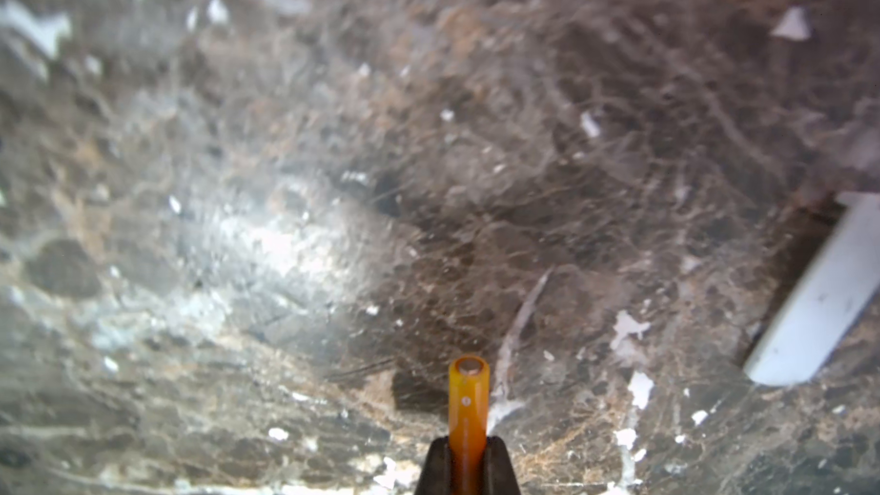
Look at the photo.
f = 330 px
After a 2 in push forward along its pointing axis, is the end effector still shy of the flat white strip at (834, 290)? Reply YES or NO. NO
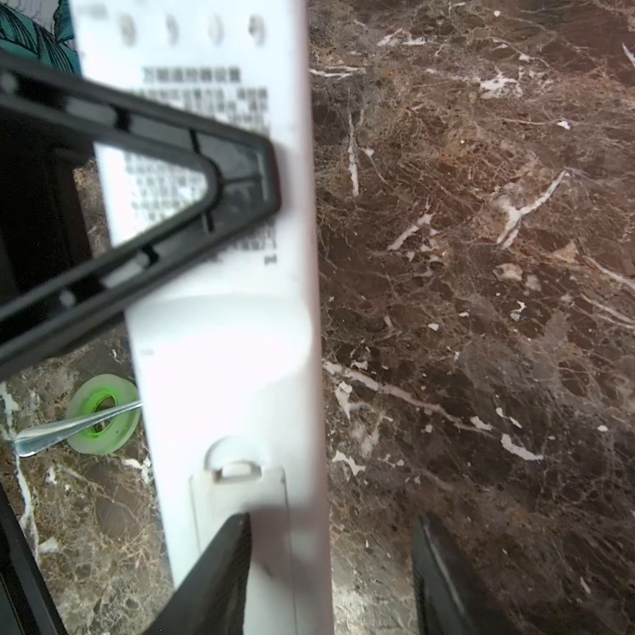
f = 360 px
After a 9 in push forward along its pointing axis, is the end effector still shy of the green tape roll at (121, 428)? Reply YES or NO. NO
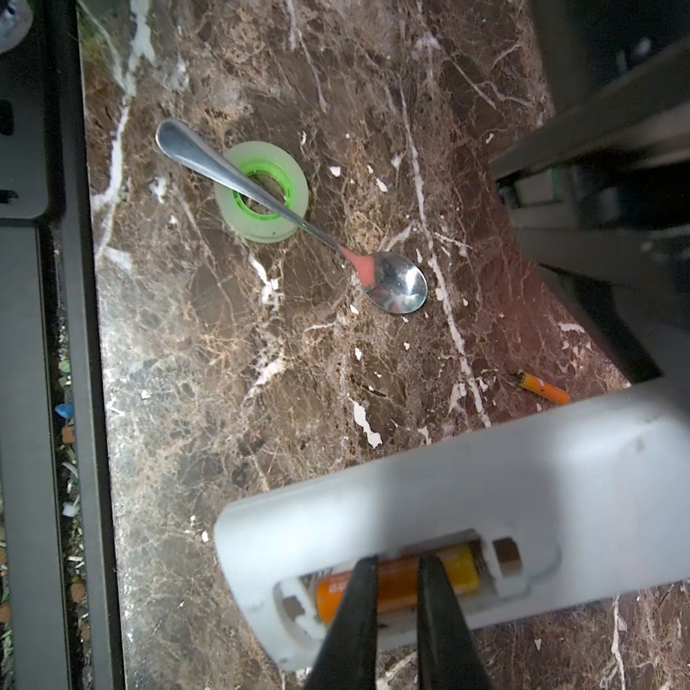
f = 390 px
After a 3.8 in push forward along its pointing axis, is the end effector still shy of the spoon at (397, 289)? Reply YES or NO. YES
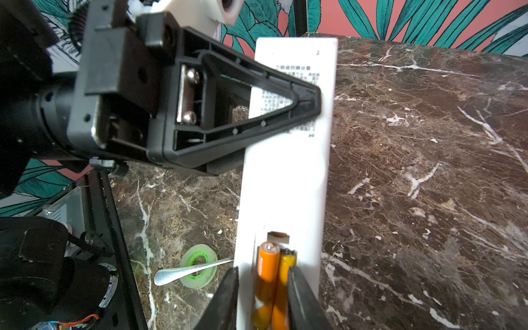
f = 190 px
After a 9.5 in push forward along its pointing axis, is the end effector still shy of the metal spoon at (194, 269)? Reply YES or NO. NO
